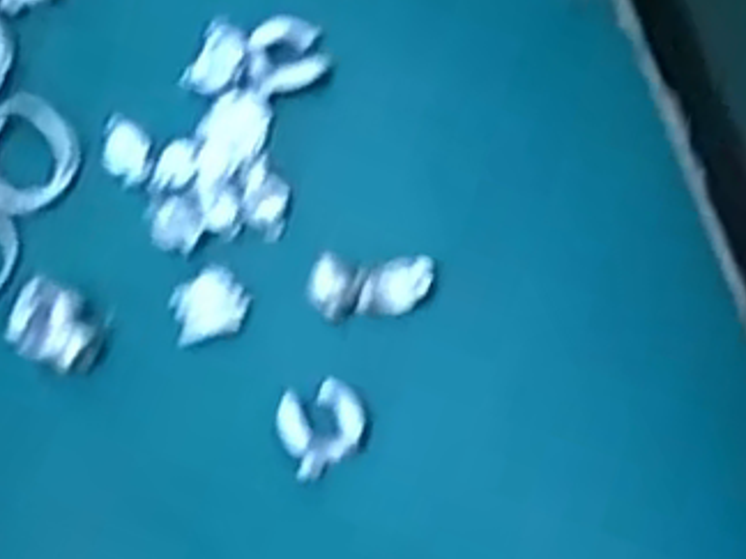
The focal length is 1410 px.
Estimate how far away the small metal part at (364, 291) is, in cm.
28.2
